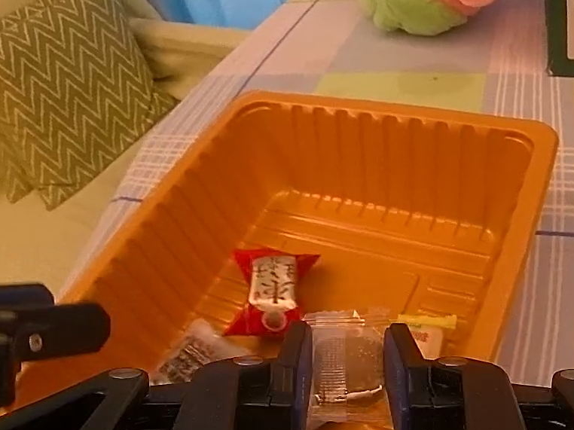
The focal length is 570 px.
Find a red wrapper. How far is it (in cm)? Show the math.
Location: (271, 273)
Edge pixels: (267, 336), (276, 250)
Span in pixels = √((276 - 267)² + (336 - 250)²) = 86 px
Actual span ≈ 4.9 cm
Distance from the camera = focal length × actual span / span in pixels = 570 × 4.9 / 86 = 32.5 cm
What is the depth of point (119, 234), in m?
0.30
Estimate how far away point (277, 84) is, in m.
0.52
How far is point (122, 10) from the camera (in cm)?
113.3
